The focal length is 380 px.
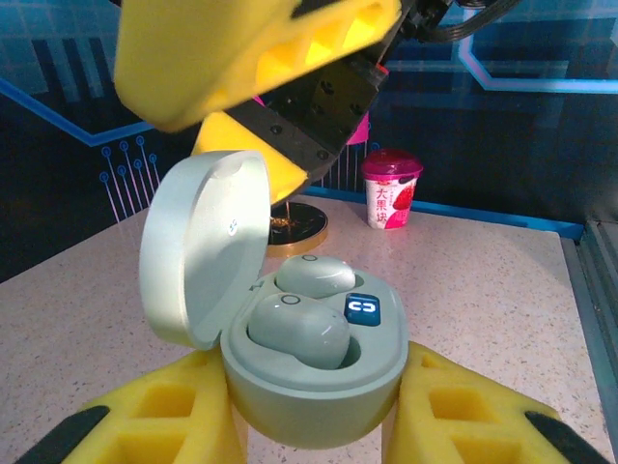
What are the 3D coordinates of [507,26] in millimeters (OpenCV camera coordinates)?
(292, -301, 547)

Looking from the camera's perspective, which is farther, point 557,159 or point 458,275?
point 557,159

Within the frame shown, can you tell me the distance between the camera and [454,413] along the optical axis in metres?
0.069

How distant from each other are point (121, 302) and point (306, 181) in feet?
1.269

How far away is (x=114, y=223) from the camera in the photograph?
66.9 cm

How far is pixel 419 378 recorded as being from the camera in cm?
7.0

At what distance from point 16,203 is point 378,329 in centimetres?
61.5

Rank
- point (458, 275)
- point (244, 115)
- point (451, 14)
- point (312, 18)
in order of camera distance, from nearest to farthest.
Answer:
point (312, 18) < point (244, 115) < point (458, 275) < point (451, 14)

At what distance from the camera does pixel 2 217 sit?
507 mm

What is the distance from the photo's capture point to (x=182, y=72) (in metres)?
0.070

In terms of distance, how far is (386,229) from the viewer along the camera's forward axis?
0.611 metres

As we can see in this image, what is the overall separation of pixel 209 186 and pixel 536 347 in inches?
15.88

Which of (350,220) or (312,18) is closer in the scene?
(312,18)

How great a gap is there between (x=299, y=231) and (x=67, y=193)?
1.212ft

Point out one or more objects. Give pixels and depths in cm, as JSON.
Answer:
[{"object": "lit blue display", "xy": [362, 308], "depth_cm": 8.7}, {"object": "pale green charging case", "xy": [320, 388], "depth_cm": 6.3}]

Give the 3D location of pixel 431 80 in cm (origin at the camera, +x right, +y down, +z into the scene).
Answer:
(20.4, -25.1, 62.4)

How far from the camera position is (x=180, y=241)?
60 millimetres

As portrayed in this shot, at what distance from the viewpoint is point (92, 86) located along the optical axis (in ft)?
1.944
